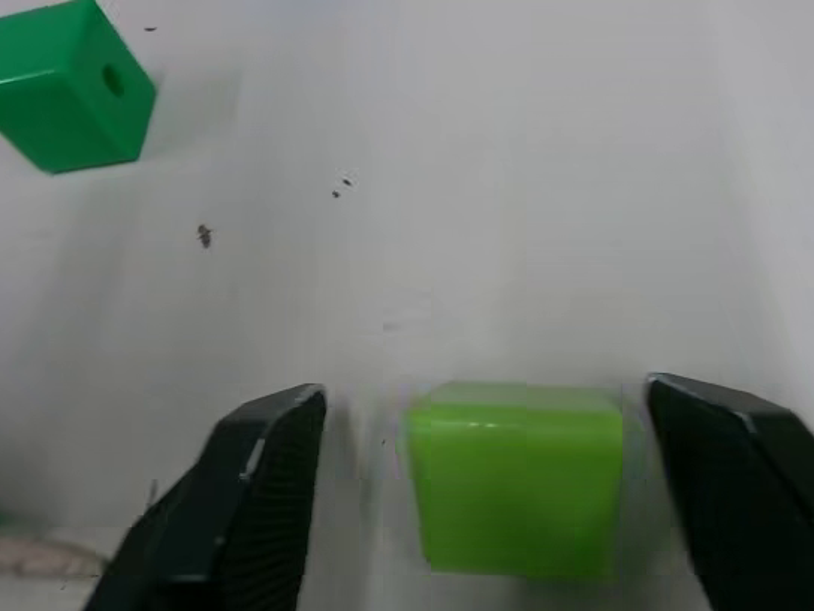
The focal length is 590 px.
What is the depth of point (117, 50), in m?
0.147
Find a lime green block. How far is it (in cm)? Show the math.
Location: (515, 463)
Opposite edges: (411, 477), (619, 483)
Size in the image = √((619 − 411)² + (483 − 477)²) = 208 px
Physical size ≈ 3.0 cm
Depth = focal length × physical size ÷ size in the image = 590 × 3.0 ÷ 208 = 8.5 cm
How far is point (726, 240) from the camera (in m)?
0.115
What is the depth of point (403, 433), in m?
0.107
